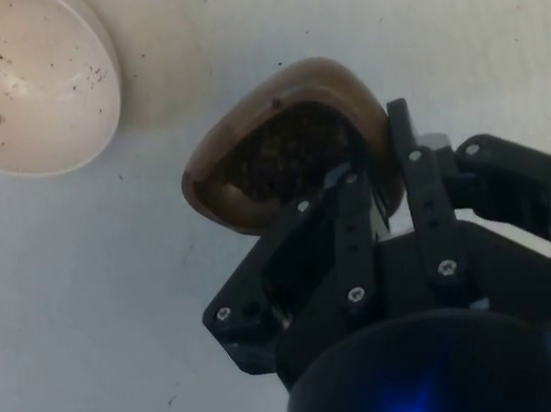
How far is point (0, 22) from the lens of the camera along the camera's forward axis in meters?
0.388

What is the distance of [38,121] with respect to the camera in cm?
41.0

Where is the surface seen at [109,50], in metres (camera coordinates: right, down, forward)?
(-0.088, -0.082, 0.349)

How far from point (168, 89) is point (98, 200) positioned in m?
0.107

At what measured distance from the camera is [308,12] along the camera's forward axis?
37.8 centimetres

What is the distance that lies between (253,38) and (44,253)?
23.9cm

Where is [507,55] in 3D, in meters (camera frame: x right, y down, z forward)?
(0.140, -0.091, 0.387)

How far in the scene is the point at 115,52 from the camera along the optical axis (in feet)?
1.204

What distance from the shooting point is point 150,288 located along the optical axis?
516 millimetres

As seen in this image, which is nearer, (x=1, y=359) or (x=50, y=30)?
(x=50, y=30)

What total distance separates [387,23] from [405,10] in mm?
13

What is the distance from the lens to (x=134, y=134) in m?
0.433

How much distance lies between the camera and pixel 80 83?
407 millimetres

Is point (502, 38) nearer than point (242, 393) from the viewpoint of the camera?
Yes

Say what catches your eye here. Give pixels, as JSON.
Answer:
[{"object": "cup", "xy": [269, 148]}]

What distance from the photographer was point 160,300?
0.524m

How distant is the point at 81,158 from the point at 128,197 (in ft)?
0.282

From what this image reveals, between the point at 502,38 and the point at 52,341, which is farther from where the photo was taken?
the point at 52,341
